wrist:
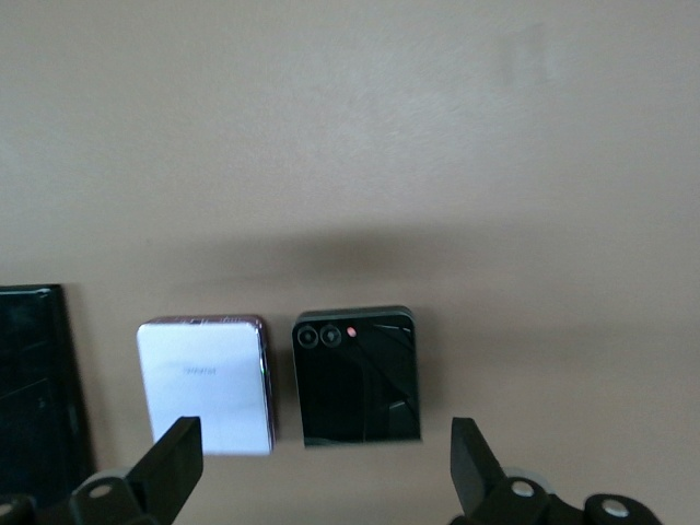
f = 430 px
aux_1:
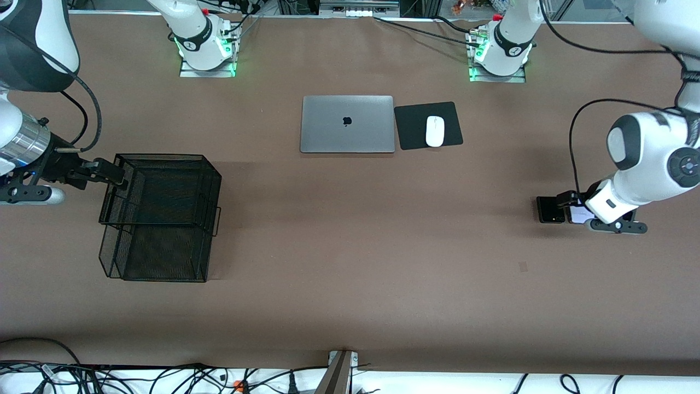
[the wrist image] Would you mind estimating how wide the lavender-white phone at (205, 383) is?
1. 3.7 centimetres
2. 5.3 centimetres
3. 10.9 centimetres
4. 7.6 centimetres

4.

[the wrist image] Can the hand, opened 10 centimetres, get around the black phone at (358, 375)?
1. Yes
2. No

1.

